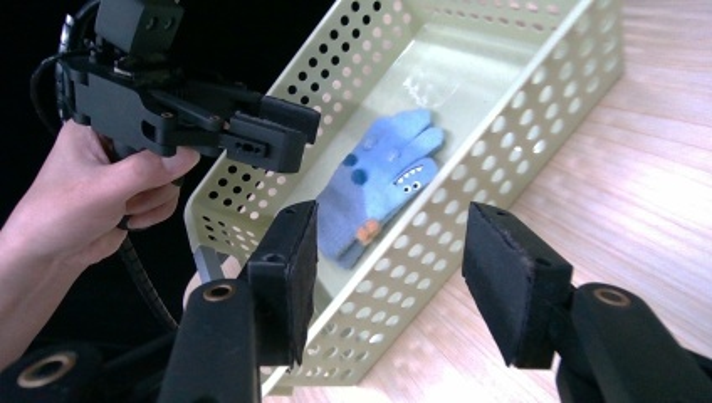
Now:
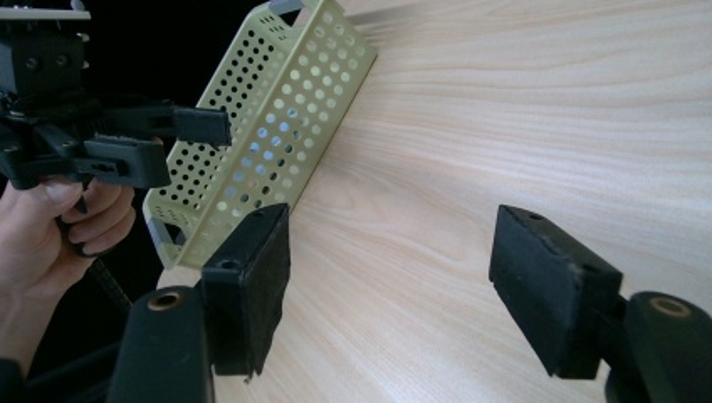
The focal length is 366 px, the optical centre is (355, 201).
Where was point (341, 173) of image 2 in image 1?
hidden
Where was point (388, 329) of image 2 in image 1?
out of view
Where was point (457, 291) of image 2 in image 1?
out of view
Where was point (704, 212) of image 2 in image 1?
out of view
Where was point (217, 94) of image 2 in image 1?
[309, 63]
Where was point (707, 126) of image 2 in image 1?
out of view
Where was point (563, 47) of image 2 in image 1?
out of view
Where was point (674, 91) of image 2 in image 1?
out of view
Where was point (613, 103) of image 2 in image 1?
out of view
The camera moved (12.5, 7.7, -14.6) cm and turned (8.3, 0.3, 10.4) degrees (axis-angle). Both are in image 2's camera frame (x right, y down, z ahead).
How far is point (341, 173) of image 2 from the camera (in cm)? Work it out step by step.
In image 1: hidden, so can't triangulate
Estimated depth ~ 34.0 cm
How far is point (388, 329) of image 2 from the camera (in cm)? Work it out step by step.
In image 1: out of view, so can't triangulate
Estimated depth ~ 23.8 cm
